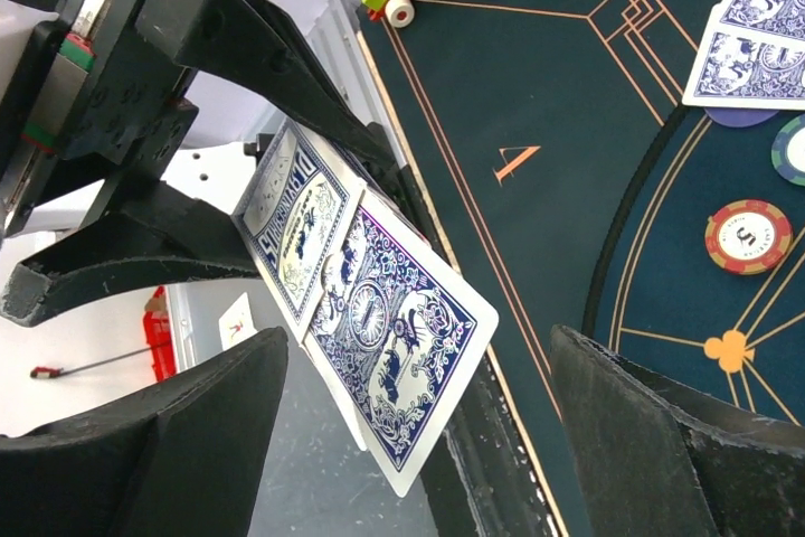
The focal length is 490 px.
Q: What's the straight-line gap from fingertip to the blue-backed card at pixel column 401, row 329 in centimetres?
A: Roughly 1.6 centimeters.
